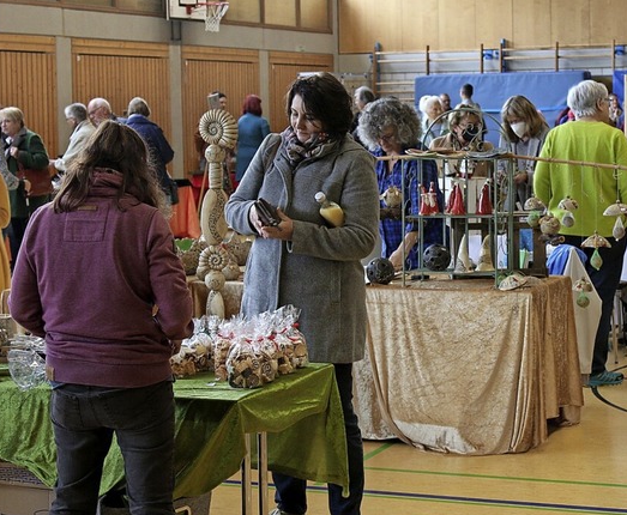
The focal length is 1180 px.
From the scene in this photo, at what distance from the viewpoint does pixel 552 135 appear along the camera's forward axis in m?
5.65

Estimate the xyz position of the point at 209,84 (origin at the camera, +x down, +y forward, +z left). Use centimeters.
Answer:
(-218, 1488, 131)

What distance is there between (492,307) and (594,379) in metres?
1.62

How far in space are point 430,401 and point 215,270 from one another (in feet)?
3.22

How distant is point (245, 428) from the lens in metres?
2.69

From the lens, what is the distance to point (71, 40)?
1316 centimetres

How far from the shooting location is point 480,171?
5001 millimetres

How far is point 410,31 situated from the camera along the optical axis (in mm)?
16372

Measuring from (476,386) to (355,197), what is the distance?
60.0 inches

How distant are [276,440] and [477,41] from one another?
13.4 metres

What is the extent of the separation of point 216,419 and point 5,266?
3.05 m

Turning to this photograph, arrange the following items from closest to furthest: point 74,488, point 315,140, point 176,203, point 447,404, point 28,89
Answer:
point 74,488
point 315,140
point 447,404
point 176,203
point 28,89

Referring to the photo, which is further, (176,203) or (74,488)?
(176,203)

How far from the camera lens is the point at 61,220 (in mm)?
2453

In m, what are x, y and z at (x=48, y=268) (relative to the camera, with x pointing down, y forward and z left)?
(0.02, 2.46, 0.55)

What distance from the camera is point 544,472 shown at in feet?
14.0

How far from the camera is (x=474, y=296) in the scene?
4478 mm

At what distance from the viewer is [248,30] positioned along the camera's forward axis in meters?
15.4

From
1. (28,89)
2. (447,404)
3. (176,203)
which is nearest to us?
(447,404)

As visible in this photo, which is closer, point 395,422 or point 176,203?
point 395,422

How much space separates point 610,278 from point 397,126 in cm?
154

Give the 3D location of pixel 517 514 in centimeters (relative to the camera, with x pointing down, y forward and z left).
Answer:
(82, 373, -65)

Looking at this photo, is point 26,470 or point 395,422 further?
point 395,422
